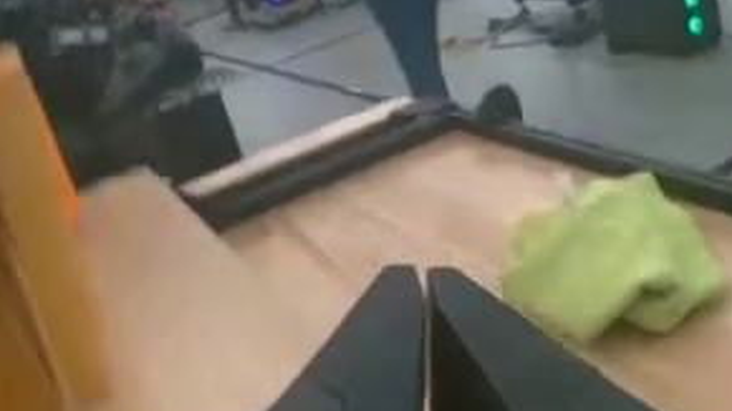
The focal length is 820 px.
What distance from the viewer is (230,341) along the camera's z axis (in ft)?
1.13

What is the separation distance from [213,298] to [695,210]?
1.311 ft

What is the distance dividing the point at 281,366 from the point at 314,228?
0.48 metres

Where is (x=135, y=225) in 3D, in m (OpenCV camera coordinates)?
(-0.141, 0.012, 0.506)

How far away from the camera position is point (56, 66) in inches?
23.53

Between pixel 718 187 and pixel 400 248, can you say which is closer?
pixel 718 187

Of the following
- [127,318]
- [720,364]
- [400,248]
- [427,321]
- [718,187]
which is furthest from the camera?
[400,248]

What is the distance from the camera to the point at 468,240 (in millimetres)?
683

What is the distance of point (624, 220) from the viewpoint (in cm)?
53.6

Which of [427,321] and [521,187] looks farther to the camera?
[521,187]

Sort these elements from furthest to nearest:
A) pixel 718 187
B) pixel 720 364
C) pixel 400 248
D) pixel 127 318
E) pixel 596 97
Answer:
1. pixel 596 97
2. pixel 400 248
3. pixel 718 187
4. pixel 720 364
5. pixel 127 318

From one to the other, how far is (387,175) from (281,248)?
15.7cm

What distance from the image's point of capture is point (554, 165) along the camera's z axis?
0.77 meters

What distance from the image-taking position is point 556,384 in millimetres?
74

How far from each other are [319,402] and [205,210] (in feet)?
2.66

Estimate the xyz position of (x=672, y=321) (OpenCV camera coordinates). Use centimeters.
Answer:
(17.6, 6.6, 47.6)

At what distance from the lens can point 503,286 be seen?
1.889 ft

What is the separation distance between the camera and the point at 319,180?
0.88 m

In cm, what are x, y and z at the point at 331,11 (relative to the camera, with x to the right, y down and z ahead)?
(-23.8, -135.9, 570.9)

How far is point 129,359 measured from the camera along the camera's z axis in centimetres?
35.8

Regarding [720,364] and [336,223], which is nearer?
[720,364]

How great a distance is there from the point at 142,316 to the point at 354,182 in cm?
49.4

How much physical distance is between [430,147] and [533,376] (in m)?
0.83
